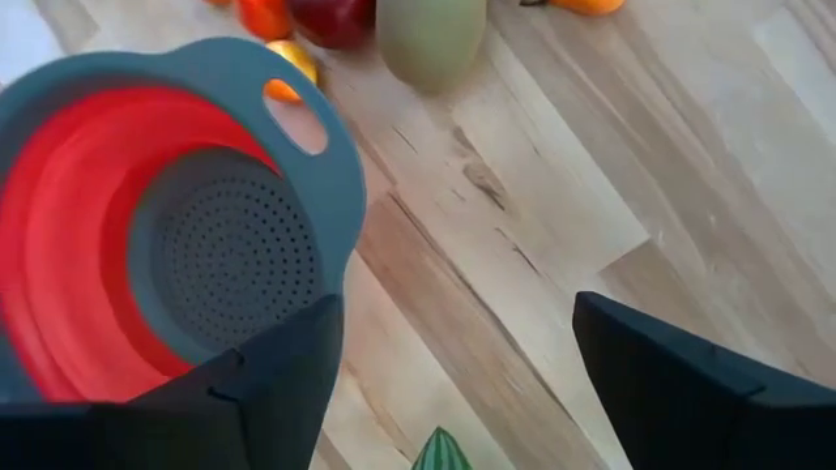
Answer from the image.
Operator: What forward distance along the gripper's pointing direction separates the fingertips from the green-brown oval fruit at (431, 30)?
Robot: about 10.5 centimetres
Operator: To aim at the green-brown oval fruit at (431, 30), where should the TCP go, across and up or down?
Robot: left: 0.9 centimetres, up: 7.5 centimetres
